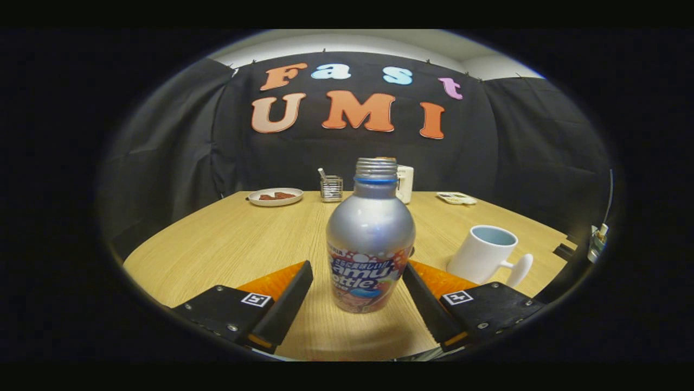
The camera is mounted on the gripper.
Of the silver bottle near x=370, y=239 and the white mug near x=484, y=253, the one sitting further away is the white mug.
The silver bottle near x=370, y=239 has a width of 5.7 cm.
